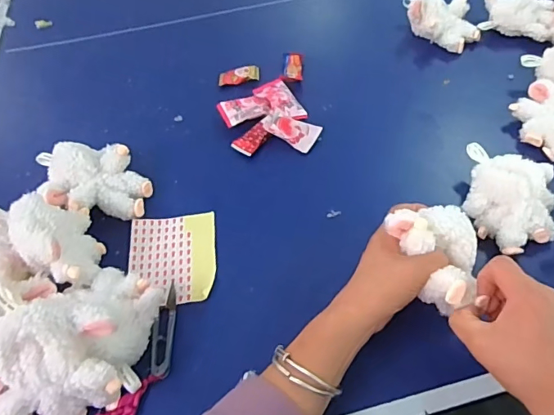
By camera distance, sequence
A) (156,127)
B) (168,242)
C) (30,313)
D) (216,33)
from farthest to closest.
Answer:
(216,33)
(156,127)
(168,242)
(30,313)

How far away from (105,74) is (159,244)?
37.1 cm

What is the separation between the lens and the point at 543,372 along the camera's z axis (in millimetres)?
344

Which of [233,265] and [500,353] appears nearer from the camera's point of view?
[500,353]

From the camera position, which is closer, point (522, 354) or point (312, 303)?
point (522, 354)

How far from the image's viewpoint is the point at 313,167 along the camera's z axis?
617 mm

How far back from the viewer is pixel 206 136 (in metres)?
0.67

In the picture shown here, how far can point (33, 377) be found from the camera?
1.298 feet

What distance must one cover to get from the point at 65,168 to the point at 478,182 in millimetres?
501

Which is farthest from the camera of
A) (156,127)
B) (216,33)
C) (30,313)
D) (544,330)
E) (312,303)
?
(216,33)

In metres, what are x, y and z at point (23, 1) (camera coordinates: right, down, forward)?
(-0.512, -0.418, 0.955)

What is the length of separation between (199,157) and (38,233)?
24.1 cm

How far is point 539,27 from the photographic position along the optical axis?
2.338 feet

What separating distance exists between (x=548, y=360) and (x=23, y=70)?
859 millimetres

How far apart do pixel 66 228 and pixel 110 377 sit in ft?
0.62

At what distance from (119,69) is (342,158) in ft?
1.39

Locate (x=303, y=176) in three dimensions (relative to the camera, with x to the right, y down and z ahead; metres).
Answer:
(0.035, -0.041, 0.607)

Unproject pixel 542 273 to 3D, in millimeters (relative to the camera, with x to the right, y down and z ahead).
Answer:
(288, 72, 491)

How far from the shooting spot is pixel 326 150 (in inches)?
24.85

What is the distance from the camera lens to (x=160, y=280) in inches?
20.97

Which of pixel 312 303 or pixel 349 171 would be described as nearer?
pixel 312 303

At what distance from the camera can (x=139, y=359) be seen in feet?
1.54

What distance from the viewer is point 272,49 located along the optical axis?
2.590 feet
